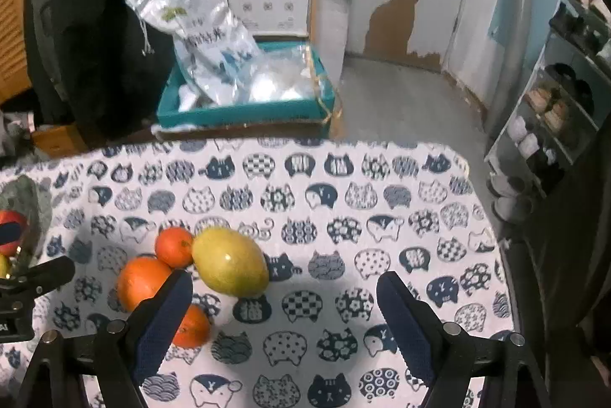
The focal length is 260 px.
Input: If your eyes travel up the frame, which of the small orange located at (194, 329) or the yellow fruit located at (229, 260) is the final one they meet?
Output: The yellow fruit.
Input: To slide the small orange located at (194, 329) toward the centre of the photo, which side of it should I push, right or left?
Output: Left.
Input: With a dark bar growing down from the image's top, would the small orange located at (194, 329) stay uncovered longer than the yellow fruit located at (229, 260)?
Output: Yes.
